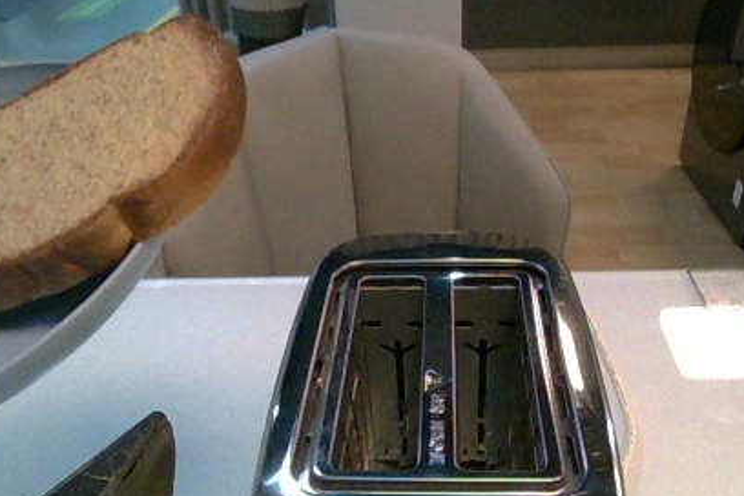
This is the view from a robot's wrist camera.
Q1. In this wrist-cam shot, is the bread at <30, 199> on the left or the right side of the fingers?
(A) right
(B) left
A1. B

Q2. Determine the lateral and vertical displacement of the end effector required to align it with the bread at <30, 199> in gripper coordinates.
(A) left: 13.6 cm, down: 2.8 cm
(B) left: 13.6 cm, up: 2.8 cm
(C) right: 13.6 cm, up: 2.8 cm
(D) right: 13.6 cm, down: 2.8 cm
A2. A

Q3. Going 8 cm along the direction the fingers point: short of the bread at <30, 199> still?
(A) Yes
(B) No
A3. A

